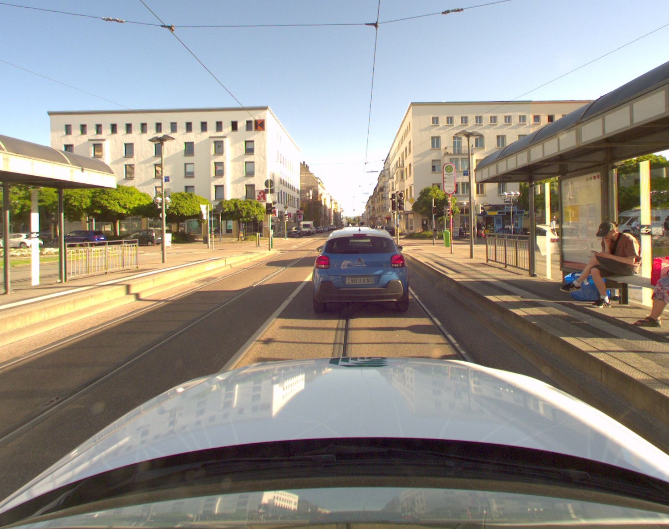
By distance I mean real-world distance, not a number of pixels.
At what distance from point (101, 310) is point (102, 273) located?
460cm

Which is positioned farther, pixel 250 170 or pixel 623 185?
pixel 250 170

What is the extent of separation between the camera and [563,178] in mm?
6505

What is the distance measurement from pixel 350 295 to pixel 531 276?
467 centimetres

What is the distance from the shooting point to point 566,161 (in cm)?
655

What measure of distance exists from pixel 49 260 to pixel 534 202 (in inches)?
856

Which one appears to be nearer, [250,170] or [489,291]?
[489,291]

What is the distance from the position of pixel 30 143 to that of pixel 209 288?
4.60m

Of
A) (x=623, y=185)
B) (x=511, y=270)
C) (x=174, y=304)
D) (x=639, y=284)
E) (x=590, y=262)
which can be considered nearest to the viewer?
(x=639, y=284)

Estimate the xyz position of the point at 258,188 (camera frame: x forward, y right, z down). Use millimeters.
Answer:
(48170, -10398, -10377)

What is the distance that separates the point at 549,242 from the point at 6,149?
408 inches

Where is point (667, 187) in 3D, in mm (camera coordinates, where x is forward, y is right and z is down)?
(33285, 33924, -7686)

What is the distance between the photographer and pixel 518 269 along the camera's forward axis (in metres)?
9.30

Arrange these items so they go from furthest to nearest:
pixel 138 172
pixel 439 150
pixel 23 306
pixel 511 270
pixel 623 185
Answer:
pixel 138 172
pixel 439 150
pixel 623 185
pixel 511 270
pixel 23 306

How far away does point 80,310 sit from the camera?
6.54m

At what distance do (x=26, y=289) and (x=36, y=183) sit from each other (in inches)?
90.8

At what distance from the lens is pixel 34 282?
950 centimetres

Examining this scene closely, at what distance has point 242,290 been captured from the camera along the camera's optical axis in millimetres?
8898

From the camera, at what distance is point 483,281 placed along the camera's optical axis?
7.10m

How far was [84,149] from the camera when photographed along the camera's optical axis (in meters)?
49.1

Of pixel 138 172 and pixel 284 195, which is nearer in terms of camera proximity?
pixel 138 172

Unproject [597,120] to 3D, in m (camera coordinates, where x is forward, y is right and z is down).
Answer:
(3.80, 3.10, -1.66)

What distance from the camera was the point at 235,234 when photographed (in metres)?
49.0
